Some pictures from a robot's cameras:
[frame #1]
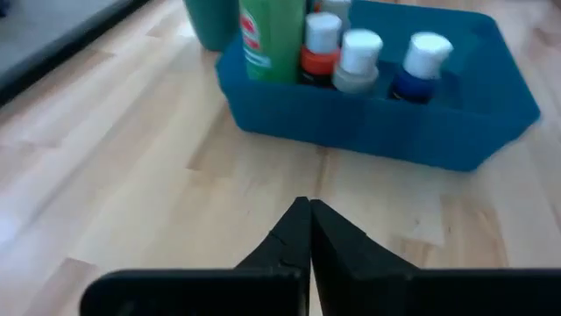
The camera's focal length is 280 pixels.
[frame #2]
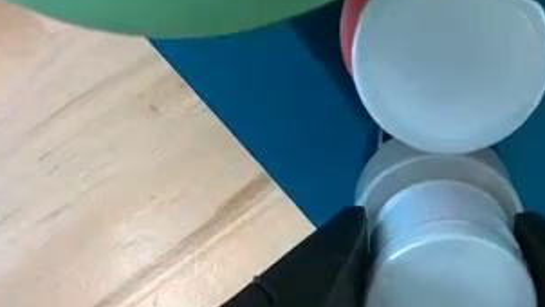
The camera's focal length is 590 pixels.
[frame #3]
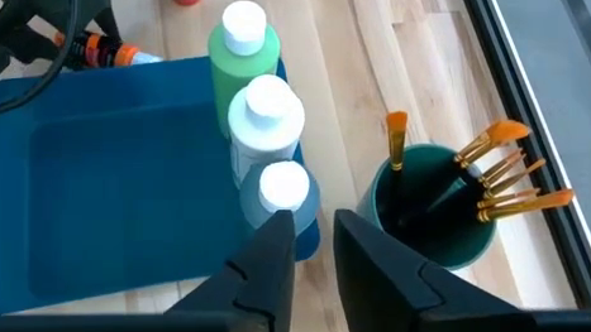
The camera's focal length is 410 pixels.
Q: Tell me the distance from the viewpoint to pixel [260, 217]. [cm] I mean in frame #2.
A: 20
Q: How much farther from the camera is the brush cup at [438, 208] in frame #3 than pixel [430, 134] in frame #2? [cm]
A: 23
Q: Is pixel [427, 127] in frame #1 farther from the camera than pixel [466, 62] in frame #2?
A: Yep.
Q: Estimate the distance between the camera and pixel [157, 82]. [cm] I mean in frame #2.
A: 19
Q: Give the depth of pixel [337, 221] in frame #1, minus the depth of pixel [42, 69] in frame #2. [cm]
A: -11
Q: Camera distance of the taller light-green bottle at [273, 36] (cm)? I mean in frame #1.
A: 21
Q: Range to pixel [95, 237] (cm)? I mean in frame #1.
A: 21
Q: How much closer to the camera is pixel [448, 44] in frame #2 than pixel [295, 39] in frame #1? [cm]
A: 15
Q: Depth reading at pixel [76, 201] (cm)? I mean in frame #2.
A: 21
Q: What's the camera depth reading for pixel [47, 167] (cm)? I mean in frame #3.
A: 37
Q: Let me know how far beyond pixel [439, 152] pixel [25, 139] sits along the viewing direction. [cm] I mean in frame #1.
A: 4
